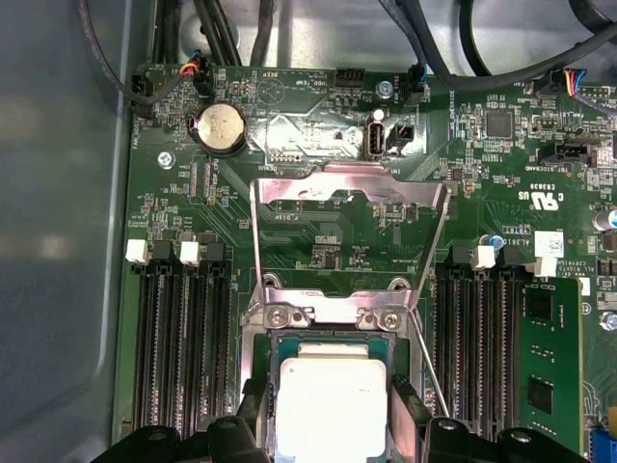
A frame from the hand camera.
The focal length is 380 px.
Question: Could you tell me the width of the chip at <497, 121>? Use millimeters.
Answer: Maybe 11 mm.

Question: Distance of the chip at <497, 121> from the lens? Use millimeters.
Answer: Looks like 170 mm.

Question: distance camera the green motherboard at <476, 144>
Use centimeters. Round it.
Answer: It's roughly 17 cm from the lens.

